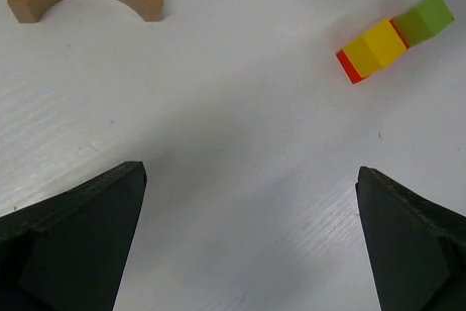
Query: Project the fingertip-to-green block at pixel (429,16) vector onto the approach axis: how long is it? Answer in cm. Reply in plain English.
Result: That'd be 14.6 centimetres.
Query: Relative to where the hand is now, is the green block at pixel (429,16) left or right? Reply in plain English.
Result: That's right.
